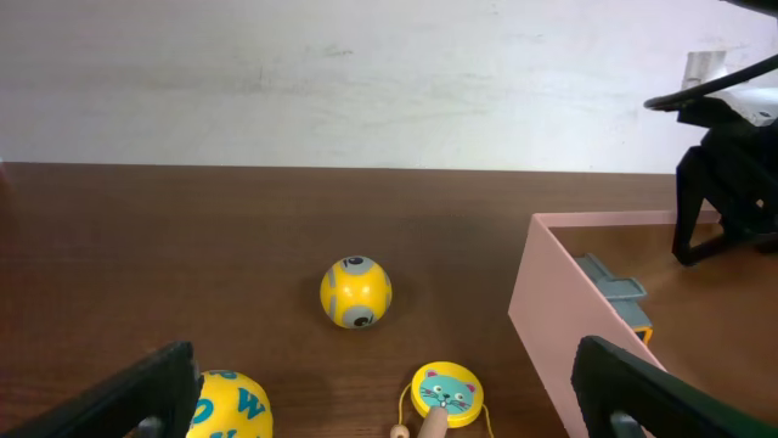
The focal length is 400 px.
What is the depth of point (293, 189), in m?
0.549
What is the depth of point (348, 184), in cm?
57.2
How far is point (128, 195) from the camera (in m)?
0.513
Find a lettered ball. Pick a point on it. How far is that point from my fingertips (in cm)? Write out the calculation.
Where the fingertips would meet: pixel (386, 359), depth ≈ 9.5 cm
Lettered ball: pixel (355, 292), depth ≈ 30.5 cm
Ahead = object depth - fingertip depth = 30.5 - 9.5 = 21.0 cm
Right of the fingertips ≈ -2.6 cm
Down from the fingertips ≈ 2.2 cm
Distance = sqrt(ahead^2 + right^2 + down^2) = sqrt(21.0^2 + (-2.6)^2 + 2.2^2) = 21.3 cm
